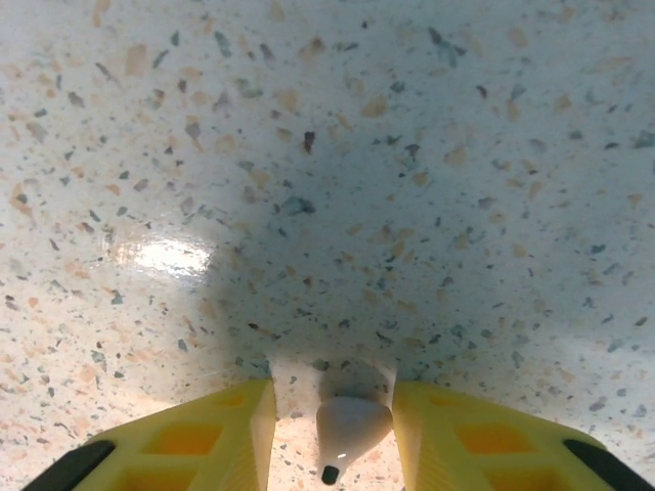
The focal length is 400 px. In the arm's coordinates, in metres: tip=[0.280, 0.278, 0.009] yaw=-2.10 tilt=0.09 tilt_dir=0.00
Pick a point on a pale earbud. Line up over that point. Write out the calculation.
Pale earbud: at (353, 428)
Spot straight below the gripper: (334, 398)
Error right in the picture: about 0.005 m
Error up in the picture: about -0.002 m
Picture right, in the arm's axes = (cos(yaw), sin(yaw)) = (cos(-2.10), sin(-2.10)) = (-0.505, -0.863)
Picture up, in the arm's axes = (-sin(yaw), cos(yaw)) = (0.863, -0.505)
Move = error right * picture right + error up * picture up = 0.005 * (-0.505, -0.863) + (-0.002) * (0.863, -0.505) = (-0.004, -0.003) m
Target = tip + move = (0.280, 0.278) + (-0.004, -0.003) = (0.276, 0.275) m
Length of the move = sqrt((-0.004)^2 + (-0.003)^2) = 0.005 m
Lined up to begin with (within 0.02 m)? 0.005 < 0.02, so yes
